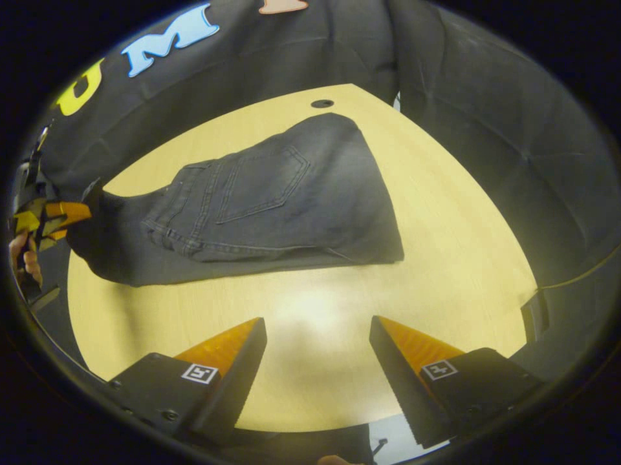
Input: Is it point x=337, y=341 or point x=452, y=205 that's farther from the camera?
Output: point x=452, y=205
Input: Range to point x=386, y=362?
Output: 9.8 centimeters
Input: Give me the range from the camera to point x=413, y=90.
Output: 47.1 centimeters
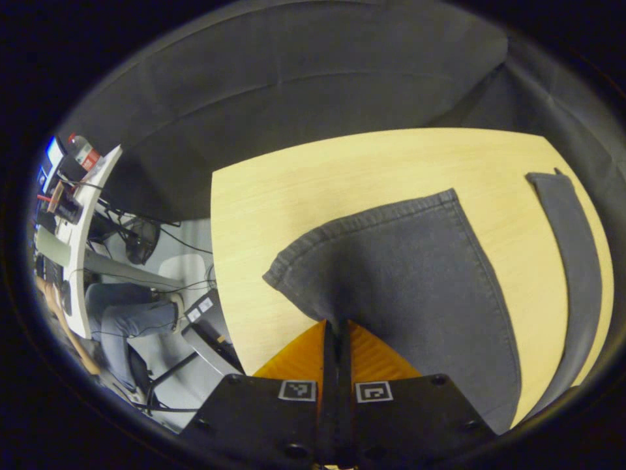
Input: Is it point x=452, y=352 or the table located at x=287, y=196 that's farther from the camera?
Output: the table located at x=287, y=196
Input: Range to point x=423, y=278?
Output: 15.7 centimeters
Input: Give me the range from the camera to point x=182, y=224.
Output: 135.9 centimeters
